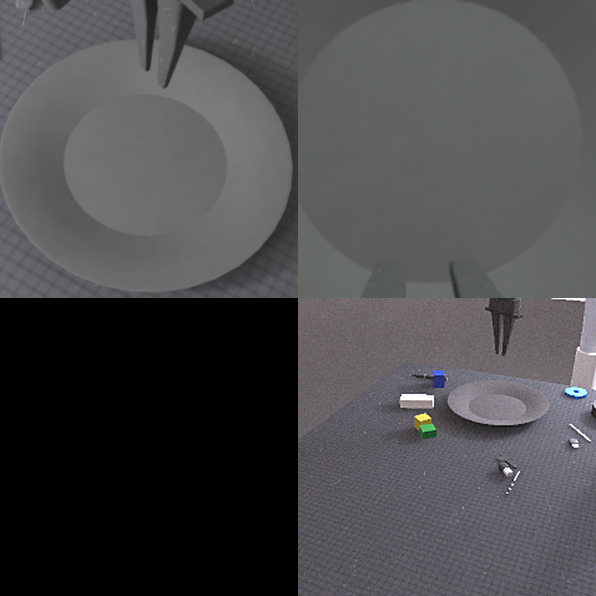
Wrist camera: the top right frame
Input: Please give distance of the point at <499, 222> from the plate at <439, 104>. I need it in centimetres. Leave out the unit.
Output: 6.6
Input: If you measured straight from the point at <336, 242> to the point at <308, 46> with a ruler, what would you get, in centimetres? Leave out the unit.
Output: 9.7
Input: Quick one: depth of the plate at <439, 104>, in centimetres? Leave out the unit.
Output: 26.0
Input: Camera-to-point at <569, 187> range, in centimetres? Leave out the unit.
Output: 27.5
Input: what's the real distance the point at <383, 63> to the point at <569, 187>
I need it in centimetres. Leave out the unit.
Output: 10.7
